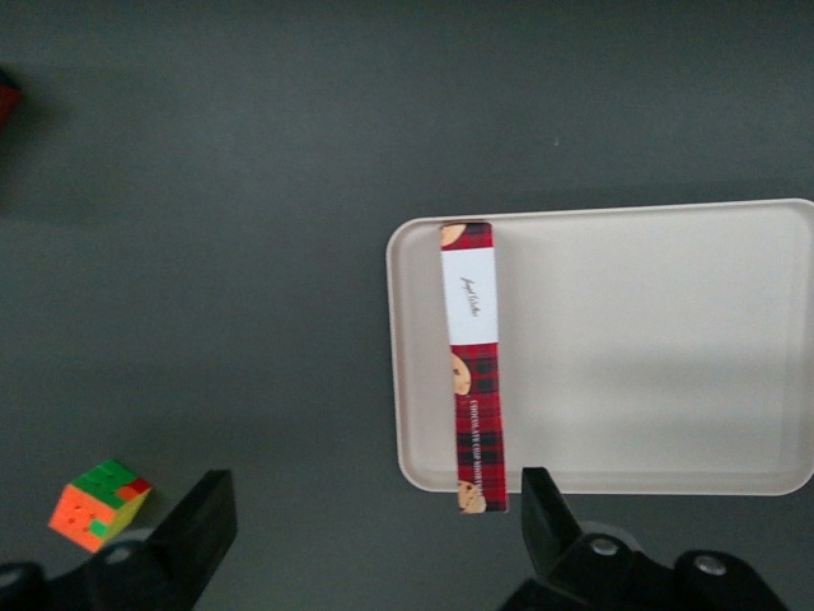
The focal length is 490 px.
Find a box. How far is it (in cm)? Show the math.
Location: (472, 365)
Edge pixels: (466, 224), (486, 510)
Size in pixels = √((486 - 466)² + (510 - 224)²) = 287 px
Physical size ≈ 22.9 cm
Depth = focal length · physical size / size in pixels = 490 · 22.9 / 287 = 39.1 cm
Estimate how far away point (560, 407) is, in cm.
44.9
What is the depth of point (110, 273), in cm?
48.6
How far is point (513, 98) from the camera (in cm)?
41.5
